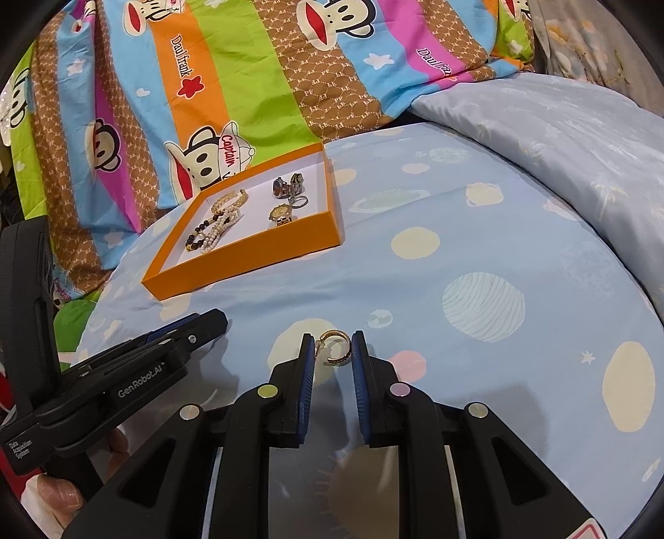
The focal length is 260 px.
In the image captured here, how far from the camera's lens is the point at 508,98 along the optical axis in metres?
0.28

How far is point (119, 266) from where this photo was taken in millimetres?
384

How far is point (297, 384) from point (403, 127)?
0.43 meters

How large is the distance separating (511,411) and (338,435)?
8.3 cm

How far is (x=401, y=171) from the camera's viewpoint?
0.844ft

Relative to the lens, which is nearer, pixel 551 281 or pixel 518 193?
pixel 551 281

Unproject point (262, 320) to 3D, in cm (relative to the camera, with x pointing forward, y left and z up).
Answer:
(17.3, 4.9, -2.9)

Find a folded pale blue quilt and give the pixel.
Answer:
(560, 137)

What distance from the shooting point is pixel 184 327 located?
137 mm

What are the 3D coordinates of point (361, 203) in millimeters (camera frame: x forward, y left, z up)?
(235, -26, 71)

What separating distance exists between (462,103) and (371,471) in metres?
0.45

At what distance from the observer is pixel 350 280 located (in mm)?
173

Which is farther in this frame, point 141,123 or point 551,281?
point 141,123

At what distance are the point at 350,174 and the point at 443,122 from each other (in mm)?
188

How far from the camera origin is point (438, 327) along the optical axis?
12.8 cm

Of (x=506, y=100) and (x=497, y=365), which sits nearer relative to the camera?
(x=497, y=365)

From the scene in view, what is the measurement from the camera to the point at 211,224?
0.32 meters

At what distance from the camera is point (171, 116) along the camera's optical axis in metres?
0.42
